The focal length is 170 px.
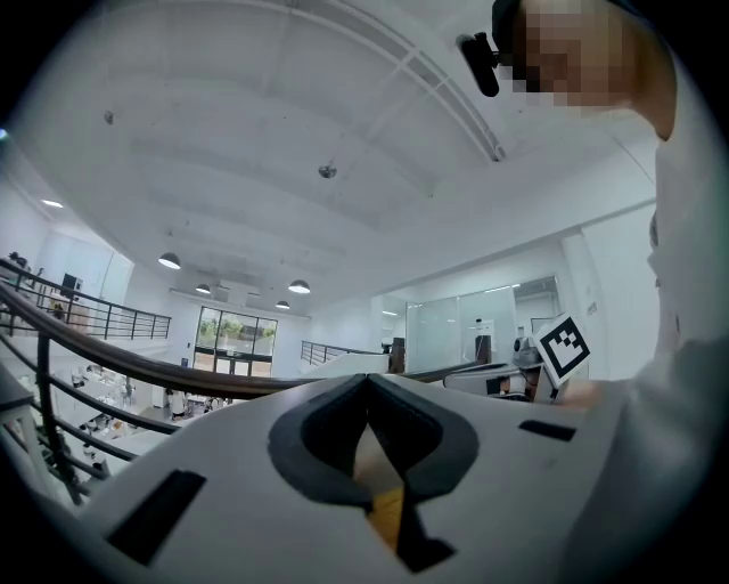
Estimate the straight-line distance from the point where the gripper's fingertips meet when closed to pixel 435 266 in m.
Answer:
2.490

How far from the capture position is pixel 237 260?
4.830 meters

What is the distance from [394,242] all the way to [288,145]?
2.430 meters

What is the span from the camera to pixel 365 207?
10.652 feet

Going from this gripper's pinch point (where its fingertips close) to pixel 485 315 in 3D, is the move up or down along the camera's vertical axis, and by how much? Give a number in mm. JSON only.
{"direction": "down", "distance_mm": 466}

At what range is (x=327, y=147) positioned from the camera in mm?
2057

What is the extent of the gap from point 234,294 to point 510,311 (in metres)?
7.930

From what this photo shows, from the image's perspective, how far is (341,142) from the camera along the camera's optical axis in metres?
1.968

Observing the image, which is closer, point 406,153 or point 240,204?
point 406,153

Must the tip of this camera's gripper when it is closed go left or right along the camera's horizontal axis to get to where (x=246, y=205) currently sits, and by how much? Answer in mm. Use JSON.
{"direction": "left", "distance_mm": 2563}

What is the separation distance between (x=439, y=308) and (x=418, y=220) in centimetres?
253.1

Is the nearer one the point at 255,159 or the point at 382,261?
the point at 255,159

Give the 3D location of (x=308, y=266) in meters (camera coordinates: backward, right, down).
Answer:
(-5.577, -1.916, -0.851)

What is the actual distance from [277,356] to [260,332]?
118.4cm

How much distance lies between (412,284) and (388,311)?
2.142 meters

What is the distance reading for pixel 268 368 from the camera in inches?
237.02

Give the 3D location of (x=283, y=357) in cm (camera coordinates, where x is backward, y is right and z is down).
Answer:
(-612.2, -320.6, 256.3)

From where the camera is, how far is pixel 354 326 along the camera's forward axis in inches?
174.20

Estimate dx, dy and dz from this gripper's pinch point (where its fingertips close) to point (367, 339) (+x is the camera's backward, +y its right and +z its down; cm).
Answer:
(-381.6, 3.5, 105.2)

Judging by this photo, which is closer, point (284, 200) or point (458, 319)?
point (284, 200)

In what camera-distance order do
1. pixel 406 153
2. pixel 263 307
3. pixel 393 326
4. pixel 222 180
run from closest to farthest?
pixel 406 153 < pixel 222 180 < pixel 393 326 < pixel 263 307

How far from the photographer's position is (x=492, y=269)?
10.793 feet

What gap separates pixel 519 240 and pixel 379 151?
216.3 centimetres

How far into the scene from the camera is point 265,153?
6.716ft

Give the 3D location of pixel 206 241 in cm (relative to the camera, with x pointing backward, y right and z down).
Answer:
(-397.0, -472.9, -150.9)

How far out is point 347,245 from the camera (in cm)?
456.2

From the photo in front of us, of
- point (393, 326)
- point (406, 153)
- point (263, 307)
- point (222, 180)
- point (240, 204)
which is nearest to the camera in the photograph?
point (406, 153)
